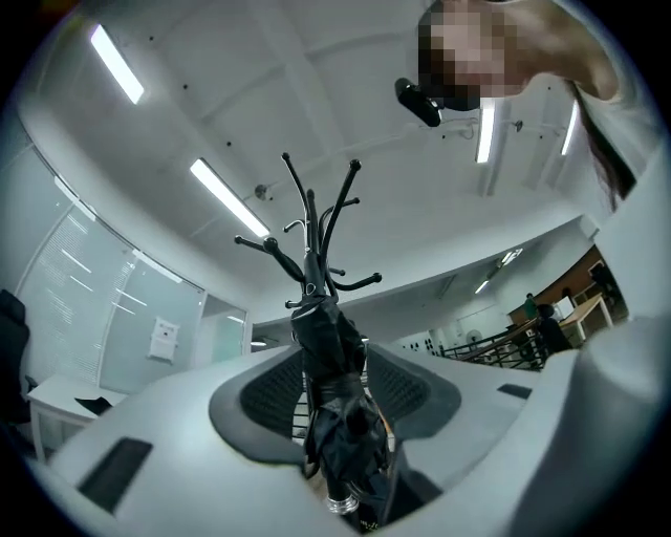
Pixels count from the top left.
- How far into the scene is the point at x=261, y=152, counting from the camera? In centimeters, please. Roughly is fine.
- 201 cm
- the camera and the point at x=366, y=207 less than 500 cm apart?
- yes
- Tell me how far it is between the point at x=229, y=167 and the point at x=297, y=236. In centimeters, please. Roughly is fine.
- 182 cm
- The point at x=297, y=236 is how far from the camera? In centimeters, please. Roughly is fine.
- 327 cm
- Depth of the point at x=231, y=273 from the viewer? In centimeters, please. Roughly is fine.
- 287 cm
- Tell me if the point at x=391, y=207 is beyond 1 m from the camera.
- yes
